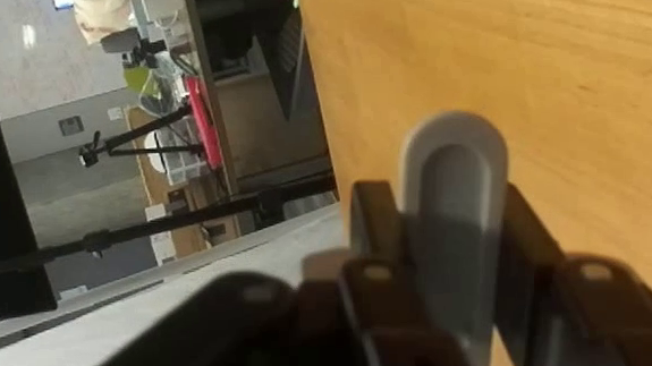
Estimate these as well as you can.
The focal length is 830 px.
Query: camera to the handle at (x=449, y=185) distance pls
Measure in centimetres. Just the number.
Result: 15
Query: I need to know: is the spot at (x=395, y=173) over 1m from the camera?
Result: No
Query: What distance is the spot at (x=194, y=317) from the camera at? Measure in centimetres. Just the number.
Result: 12
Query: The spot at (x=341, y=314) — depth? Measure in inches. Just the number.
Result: 5
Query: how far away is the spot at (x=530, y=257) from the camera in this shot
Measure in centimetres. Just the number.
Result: 14
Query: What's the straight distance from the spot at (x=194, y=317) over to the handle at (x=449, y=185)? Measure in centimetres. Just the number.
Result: 6
